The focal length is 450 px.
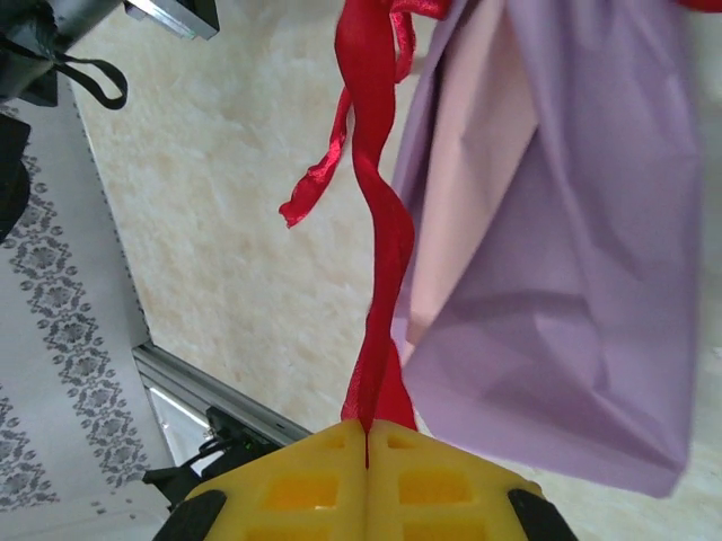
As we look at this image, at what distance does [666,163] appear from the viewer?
14.9cm

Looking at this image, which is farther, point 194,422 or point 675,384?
point 194,422

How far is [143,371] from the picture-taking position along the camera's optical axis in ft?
2.355

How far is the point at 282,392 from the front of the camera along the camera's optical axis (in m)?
0.457

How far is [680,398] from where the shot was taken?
0.577 ft

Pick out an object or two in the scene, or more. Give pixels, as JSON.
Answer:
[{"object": "ribbon", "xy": [380, 254]}, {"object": "paper", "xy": [564, 225]}]

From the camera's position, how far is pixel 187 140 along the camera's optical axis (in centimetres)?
39.7

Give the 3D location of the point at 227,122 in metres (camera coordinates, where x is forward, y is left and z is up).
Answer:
(0.353, 0.107, 0.122)

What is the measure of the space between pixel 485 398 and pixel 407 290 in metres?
0.059

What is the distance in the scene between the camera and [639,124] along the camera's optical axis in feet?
0.492

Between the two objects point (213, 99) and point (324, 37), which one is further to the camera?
point (213, 99)

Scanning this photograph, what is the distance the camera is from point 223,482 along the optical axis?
6.7 cm

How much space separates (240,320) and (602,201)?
37.3 cm

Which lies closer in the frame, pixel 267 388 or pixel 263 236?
pixel 263 236

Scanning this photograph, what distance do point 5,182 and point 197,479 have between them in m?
0.381

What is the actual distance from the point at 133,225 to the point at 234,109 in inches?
10.70

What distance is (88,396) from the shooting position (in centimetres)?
67.9

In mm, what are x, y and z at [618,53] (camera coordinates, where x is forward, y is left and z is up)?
(150, -88, 76)
